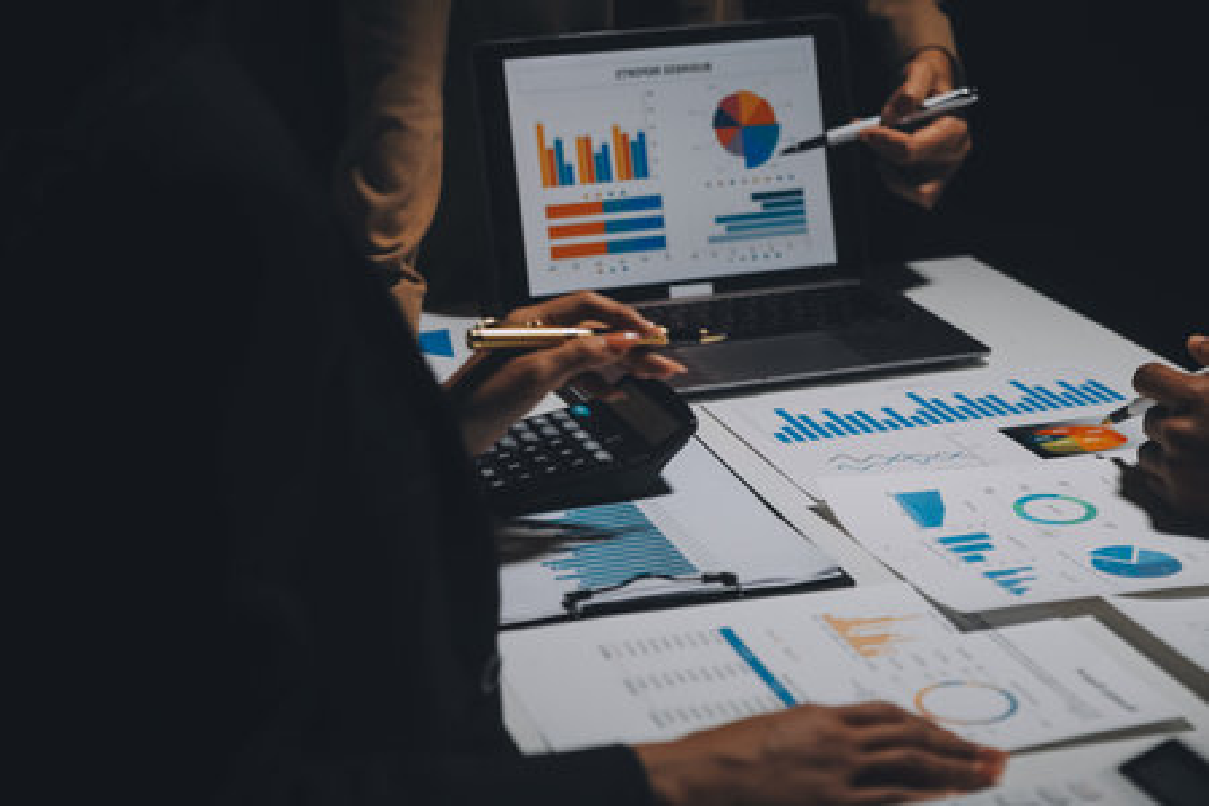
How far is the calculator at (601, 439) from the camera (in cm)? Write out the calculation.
Edges: (477, 460), (696, 430)
True size ≈ 16.1 cm
Apparent size = √((696 − 477)² + (460 − 430)²) = 221 px
Focal length ≈ 2690 px
Distance = focal length × true size / apparent size = 2690 × 16.1 / 221 = 196.0 cm
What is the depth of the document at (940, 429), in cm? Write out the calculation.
Edges: (741, 437), (1124, 393)
True size ≈ 29.6 cm
Apparent size = √((1124 − 741)² + (437 − 393)²) = 386 px
Distance = focal length × true size / apparent size = 2690 × 29.6 / 386 = 206.3 cm
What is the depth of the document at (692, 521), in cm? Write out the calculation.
Edges: (501, 613), (842, 568)
True size ≈ 24.1 cm
Apparent size = √((842 − 501)² + (613 − 568)²) = 344 px
Distance = focal length × true size / apparent size = 2690 × 24.1 / 344 = 188.5 cm
